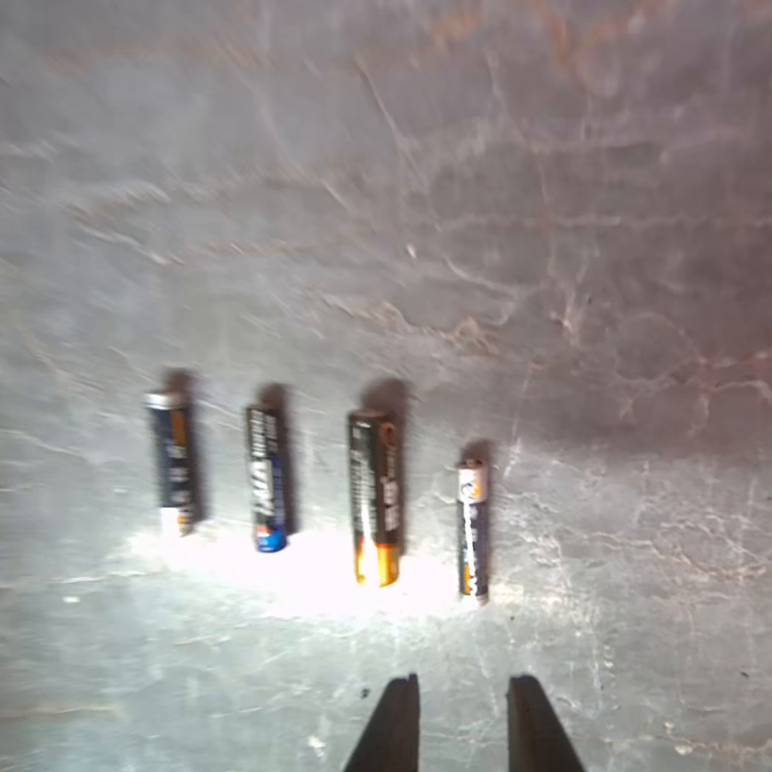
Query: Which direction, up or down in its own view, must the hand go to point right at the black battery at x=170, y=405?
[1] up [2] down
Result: [1] up
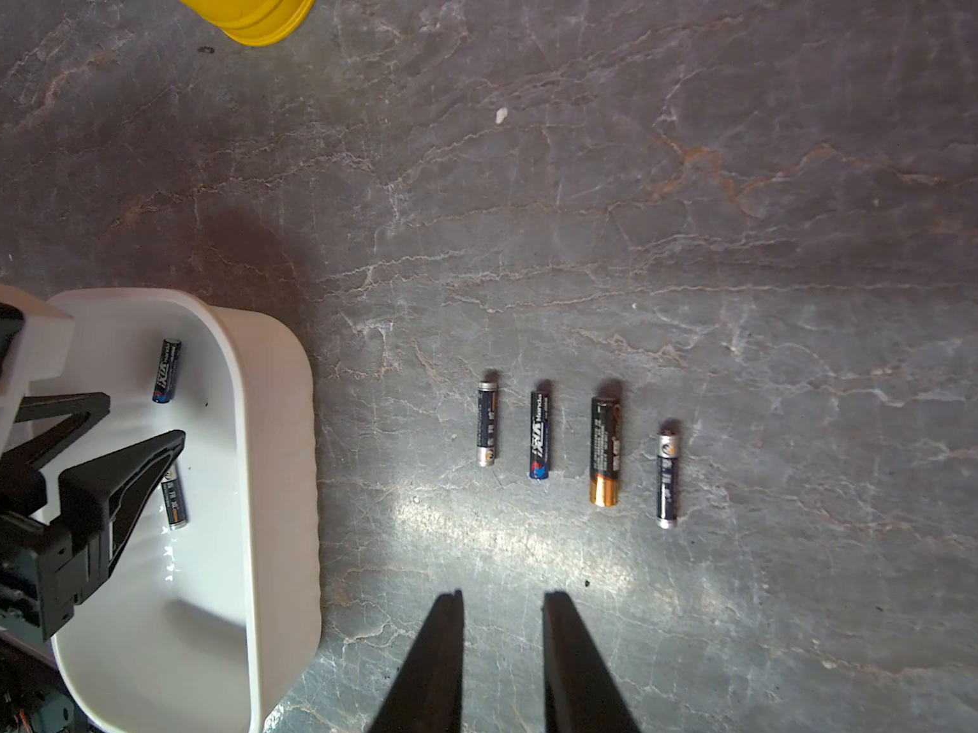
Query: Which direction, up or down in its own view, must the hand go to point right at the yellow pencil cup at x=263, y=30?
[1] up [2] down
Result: [1] up
